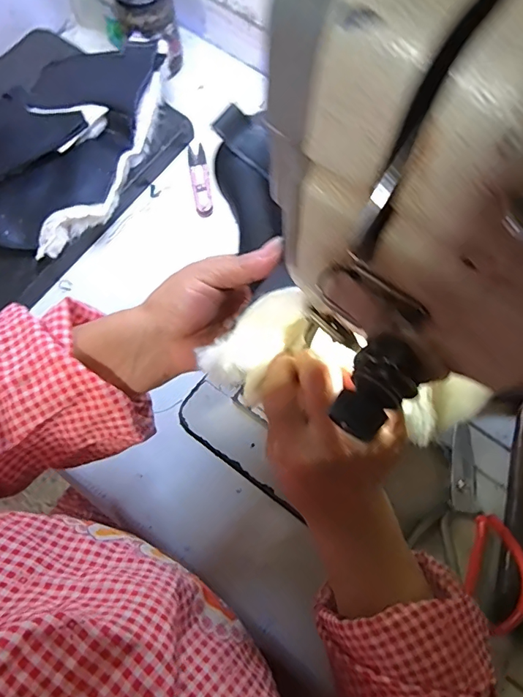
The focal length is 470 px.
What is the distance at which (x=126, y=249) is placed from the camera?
22.21 inches

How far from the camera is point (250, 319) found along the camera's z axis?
24.2cm

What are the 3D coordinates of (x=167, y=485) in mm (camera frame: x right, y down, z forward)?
(-93, 136, 456)

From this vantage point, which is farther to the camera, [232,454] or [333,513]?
[232,454]

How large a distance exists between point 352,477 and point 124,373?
160 millimetres

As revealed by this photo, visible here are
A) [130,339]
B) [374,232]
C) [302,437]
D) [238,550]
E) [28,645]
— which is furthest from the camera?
[238,550]

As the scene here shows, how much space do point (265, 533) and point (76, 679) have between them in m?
0.267

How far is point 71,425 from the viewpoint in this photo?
31.4 cm

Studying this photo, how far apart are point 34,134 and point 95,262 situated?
0.489 ft

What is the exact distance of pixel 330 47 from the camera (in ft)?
0.297

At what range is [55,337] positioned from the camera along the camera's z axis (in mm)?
305

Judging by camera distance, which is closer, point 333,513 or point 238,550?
point 333,513

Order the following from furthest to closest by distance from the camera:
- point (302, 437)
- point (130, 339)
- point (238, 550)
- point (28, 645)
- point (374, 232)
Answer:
point (238, 550), point (130, 339), point (302, 437), point (28, 645), point (374, 232)

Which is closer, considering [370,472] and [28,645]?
[28,645]

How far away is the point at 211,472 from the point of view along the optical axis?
458 mm

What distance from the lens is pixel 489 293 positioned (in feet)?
0.376

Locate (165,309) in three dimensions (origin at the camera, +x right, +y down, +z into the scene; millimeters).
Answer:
(-60, -24, 299)

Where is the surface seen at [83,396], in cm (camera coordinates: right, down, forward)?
(-11.4, 3.2, 30.0)

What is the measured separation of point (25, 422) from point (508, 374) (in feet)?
0.925

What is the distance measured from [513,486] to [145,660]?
37.7cm

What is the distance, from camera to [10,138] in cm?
54.1

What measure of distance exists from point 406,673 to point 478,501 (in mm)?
240

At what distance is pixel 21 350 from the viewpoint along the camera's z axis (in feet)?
1.003
